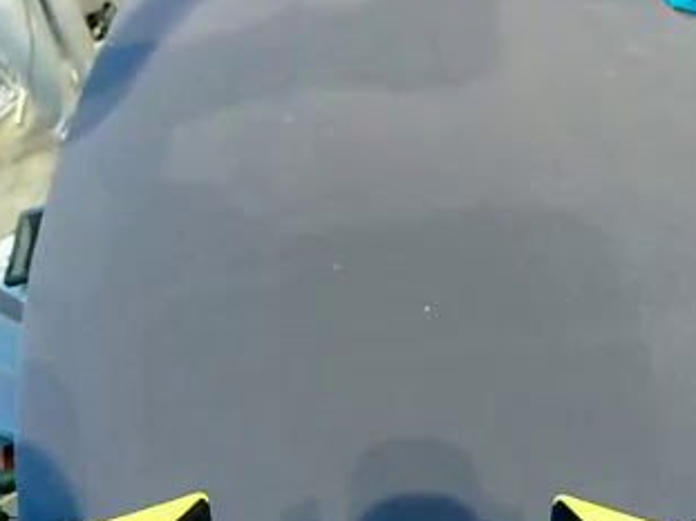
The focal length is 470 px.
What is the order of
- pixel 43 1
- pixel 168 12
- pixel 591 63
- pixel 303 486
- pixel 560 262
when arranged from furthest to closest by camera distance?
pixel 43 1
pixel 168 12
pixel 591 63
pixel 560 262
pixel 303 486

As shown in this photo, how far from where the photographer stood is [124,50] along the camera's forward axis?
0.450 m

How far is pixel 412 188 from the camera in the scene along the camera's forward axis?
303mm

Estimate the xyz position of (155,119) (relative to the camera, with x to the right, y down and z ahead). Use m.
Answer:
(-0.168, -0.128, 0.379)

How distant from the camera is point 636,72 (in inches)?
13.11

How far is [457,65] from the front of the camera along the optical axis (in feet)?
1.154

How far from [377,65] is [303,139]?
9.4 cm

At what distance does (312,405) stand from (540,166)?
214 millimetres

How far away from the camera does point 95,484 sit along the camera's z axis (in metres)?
0.246

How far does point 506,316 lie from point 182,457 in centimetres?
20.6

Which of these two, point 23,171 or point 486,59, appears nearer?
point 486,59

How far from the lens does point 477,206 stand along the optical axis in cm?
29.0

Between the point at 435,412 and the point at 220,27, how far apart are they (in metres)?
0.414

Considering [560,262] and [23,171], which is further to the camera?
[23,171]

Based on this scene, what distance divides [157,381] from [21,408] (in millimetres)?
130

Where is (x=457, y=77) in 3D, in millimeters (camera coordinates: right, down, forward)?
(83, -147, 346)

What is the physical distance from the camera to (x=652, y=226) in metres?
0.267

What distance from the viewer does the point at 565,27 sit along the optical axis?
1.200 ft

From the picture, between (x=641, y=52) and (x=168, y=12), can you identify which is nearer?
(x=641, y=52)

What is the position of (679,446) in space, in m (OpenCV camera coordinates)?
(0.189, 0.099, 0.204)

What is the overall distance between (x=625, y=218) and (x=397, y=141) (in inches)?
6.45

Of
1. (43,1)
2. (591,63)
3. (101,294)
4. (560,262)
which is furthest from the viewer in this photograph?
(43,1)

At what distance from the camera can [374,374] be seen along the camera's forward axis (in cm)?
25.2
